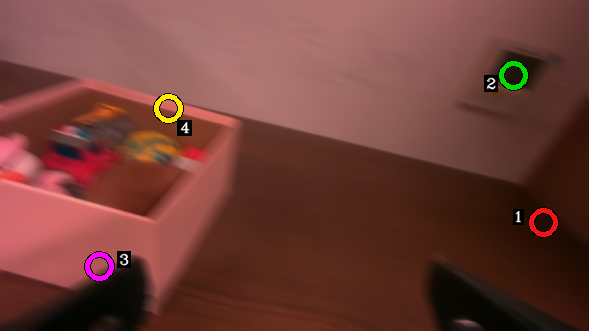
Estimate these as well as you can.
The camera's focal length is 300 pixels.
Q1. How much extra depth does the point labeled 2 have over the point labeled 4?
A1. 7.7 inches

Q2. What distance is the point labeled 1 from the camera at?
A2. 21.3 inches

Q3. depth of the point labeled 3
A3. 8.5 inches

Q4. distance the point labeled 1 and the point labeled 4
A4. 25.9 inches

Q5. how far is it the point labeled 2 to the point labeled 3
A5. 27.2 inches

